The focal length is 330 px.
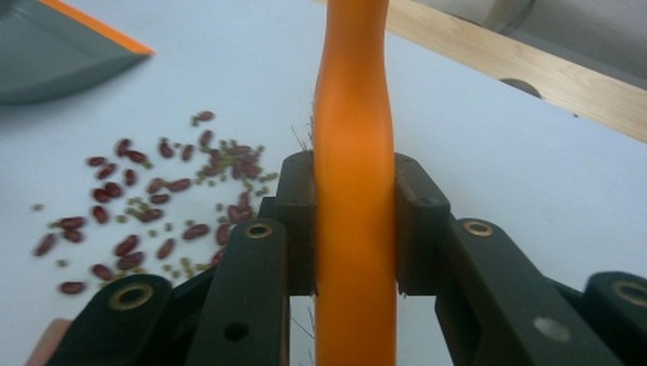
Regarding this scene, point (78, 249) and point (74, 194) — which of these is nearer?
point (78, 249)

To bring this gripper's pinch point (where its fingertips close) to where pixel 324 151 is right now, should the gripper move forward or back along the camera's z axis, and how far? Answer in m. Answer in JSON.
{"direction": "back", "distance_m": 0.031}

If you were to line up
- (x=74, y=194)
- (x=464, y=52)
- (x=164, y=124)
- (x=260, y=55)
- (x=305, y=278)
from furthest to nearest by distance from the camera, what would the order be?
(x=464, y=52), (x=260, y=55), (x=164, y=124), (x=74, y=194), (x=305, y=278)

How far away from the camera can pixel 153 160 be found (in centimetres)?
25.7

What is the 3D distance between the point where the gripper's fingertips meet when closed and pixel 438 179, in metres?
0.161

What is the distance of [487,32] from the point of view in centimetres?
37.6

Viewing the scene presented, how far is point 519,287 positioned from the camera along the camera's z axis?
5.5 cm

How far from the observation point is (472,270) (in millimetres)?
61

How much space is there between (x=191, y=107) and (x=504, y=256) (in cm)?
27.9

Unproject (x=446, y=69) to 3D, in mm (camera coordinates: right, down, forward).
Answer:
(119, -109, 318)

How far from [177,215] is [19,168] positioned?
136mm

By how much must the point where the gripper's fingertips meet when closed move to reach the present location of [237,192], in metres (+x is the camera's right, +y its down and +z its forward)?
(-0.072, 0.001, 0.131)

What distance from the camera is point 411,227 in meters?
0.075

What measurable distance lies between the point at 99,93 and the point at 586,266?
404mm

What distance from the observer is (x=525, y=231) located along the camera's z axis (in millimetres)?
232

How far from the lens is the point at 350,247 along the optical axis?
0.078m

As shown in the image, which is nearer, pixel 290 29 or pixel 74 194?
pixel 74 194

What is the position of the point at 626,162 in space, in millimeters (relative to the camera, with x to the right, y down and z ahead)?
(244, -16, 264)

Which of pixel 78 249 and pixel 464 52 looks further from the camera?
pixel 464 52

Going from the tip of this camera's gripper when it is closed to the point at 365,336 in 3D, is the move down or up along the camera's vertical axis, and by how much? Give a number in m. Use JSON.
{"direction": "down", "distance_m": 0.030}

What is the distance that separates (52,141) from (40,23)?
0.541 ft

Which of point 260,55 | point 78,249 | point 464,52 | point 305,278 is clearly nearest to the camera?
point 305,278

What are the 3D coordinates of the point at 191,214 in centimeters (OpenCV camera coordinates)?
(-9.3, 2.2, 23.4)

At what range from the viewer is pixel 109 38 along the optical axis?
1.054 ft

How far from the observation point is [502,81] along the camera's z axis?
13.02 inches

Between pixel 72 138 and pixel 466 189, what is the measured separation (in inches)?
12.36
